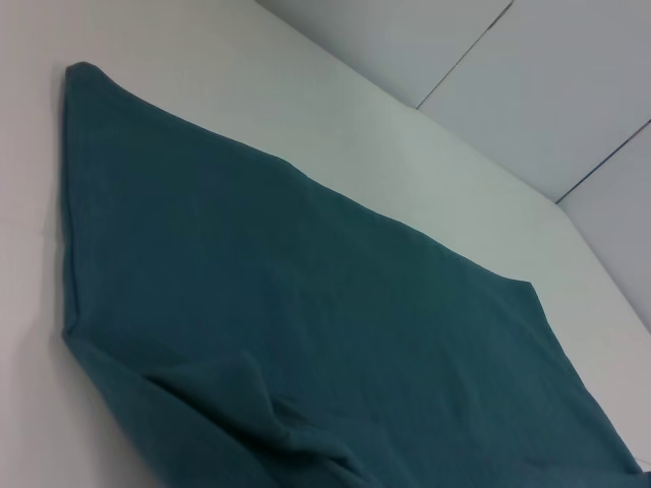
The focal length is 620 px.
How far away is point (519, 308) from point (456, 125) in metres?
0.427

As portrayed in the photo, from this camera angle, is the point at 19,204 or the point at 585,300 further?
the point at 585,300

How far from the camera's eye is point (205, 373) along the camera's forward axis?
30.6cm

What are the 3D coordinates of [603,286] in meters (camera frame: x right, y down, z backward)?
(0.435, 0.058, -0.956)

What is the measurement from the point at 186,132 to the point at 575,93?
756 mm

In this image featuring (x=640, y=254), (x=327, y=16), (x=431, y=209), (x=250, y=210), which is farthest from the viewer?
(x=640, y=254)

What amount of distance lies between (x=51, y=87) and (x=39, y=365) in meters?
0.209

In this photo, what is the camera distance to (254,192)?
45.8 centimetres

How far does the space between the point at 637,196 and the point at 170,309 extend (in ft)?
3.143

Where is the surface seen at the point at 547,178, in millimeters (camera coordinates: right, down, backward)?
(407, -125, -1111)

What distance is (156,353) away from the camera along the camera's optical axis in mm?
292

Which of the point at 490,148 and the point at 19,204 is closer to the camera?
the point at 19,204

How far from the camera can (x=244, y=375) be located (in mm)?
322

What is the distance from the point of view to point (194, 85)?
51.9cm

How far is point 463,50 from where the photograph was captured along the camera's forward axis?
89.8 cm

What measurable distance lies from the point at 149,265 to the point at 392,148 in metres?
0.470

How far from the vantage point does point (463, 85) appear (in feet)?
3.074

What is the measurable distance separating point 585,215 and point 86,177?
97.9 cm

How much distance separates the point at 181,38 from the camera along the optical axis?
56.8 centimetres

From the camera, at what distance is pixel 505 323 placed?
0.596 metres

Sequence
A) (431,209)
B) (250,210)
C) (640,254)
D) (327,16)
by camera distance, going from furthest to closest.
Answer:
(640,254), (327,16), (431,209), (250,210)

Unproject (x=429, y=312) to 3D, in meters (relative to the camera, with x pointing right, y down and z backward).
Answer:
(0.091, 0.053, -0.509)

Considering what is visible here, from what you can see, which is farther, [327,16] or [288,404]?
[327,16]
